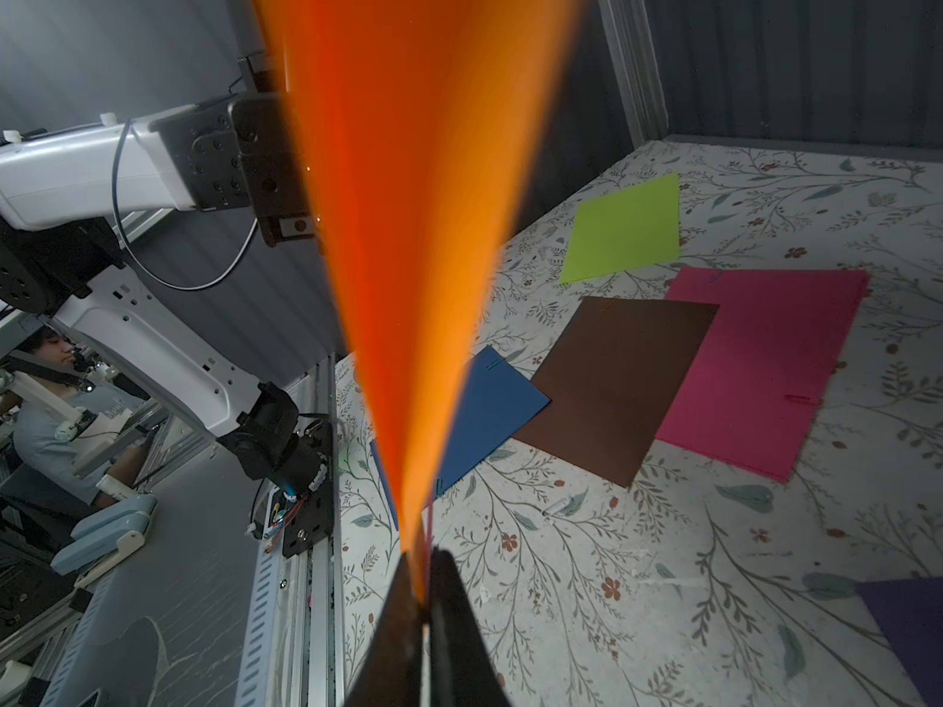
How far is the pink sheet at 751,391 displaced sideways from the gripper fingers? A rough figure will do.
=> 26 cm to the right
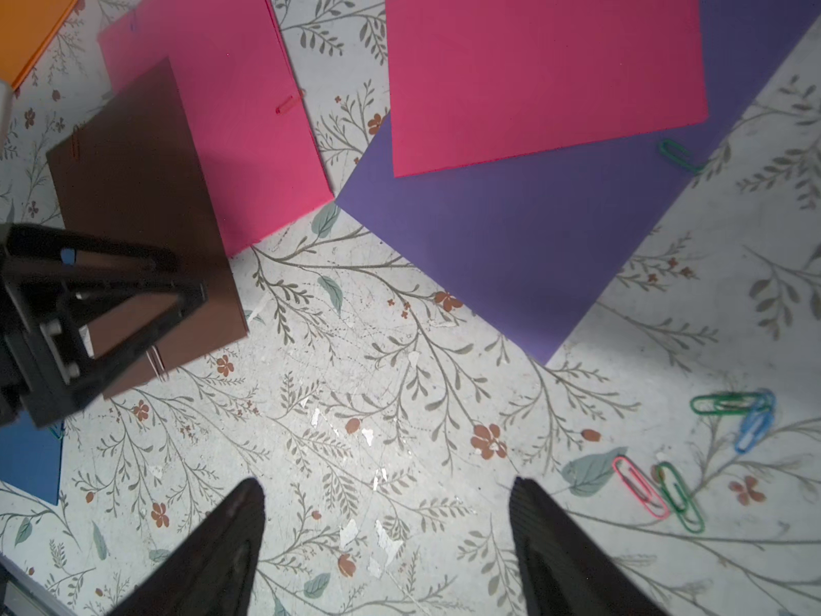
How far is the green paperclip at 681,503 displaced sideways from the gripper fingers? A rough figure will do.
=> 13 cm to the right
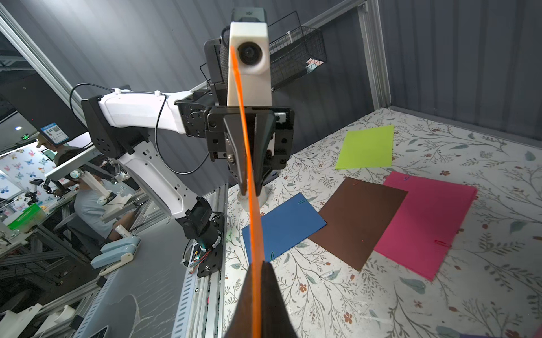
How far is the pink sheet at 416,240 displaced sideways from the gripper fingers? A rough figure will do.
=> 28 cm to the right
